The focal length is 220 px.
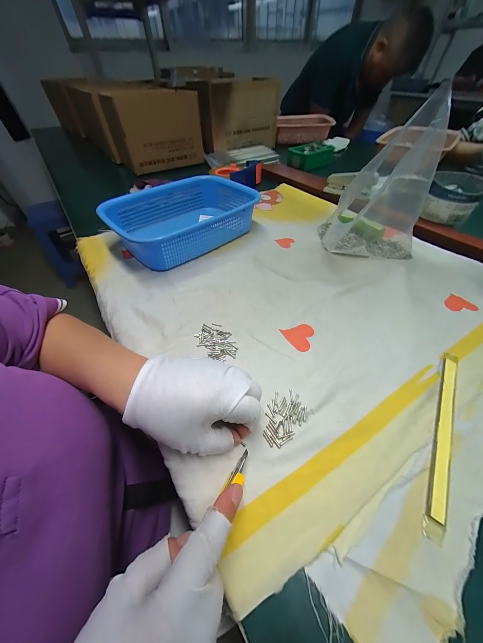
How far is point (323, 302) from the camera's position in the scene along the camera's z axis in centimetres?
34.0

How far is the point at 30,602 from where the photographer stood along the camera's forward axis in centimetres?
12.3

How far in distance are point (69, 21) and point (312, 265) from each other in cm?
267.6

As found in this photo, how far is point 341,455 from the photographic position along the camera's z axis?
0.688ft

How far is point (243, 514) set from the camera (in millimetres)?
183

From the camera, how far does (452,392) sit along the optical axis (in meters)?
0.247

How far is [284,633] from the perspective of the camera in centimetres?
14.6

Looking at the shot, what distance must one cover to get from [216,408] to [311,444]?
0.108m

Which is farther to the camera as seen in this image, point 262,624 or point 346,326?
point 346,326

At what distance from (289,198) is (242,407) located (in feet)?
2.068

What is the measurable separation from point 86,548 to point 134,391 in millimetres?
112

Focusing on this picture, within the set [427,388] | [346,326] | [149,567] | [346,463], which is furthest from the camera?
[346,326]

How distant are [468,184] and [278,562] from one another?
728 mm

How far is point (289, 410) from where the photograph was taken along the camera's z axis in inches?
9.36

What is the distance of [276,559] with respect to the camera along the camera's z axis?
166 mm

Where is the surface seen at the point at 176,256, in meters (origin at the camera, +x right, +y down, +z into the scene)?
(-0.116, -0.116, 0.392)

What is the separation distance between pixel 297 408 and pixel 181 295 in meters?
0.239

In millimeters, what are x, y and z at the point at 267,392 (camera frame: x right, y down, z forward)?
(30, 81, 250)

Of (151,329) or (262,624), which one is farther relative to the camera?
(151,329)

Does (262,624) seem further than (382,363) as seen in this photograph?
No

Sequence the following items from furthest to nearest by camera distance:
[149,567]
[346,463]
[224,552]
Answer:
[346,463] → [224,552] → [149,567]

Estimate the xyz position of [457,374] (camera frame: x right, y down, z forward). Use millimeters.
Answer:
(262, 64, 265)

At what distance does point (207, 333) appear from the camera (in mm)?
305
